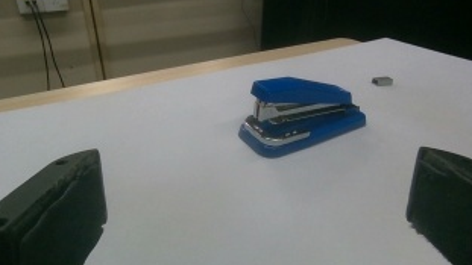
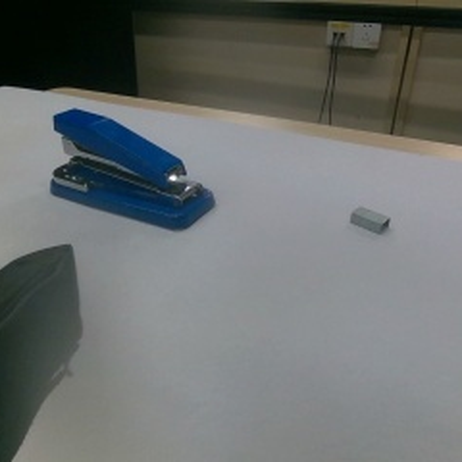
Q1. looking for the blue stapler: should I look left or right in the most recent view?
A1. left

